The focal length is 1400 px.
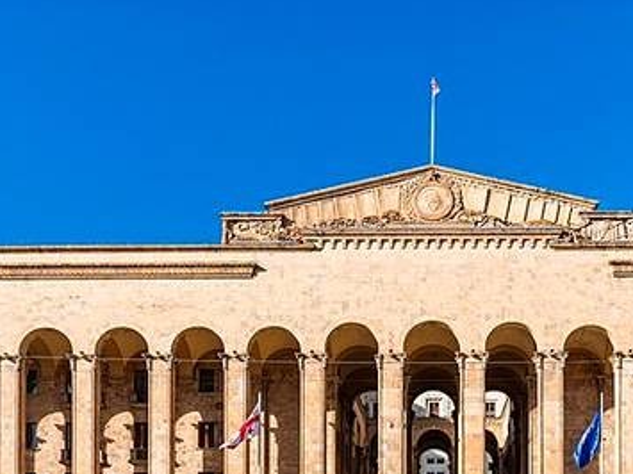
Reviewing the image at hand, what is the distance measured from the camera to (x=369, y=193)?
5210 centimetres

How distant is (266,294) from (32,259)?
8549 millimetres

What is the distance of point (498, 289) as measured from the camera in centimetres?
5008

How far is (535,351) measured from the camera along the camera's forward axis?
49960mm

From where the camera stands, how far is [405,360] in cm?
5062

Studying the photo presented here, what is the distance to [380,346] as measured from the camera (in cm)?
5045

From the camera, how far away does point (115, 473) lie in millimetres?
54542

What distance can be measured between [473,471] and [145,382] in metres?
13.6

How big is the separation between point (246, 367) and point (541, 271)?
11114mm

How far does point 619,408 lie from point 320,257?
1200 centimetres

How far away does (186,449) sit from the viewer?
54458 millimetres

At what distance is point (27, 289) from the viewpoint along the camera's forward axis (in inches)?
2038

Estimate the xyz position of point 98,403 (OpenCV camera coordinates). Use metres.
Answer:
(-7.83, 6.02, 51.69)

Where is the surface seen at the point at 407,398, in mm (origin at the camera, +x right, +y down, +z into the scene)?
(3552, 6294, 54763)

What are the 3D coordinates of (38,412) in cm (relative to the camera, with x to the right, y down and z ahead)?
(-1066, 674, 5520)

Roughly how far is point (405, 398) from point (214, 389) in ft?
25.8

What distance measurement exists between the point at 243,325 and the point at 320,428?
4614mm

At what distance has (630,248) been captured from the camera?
49568 millimetres
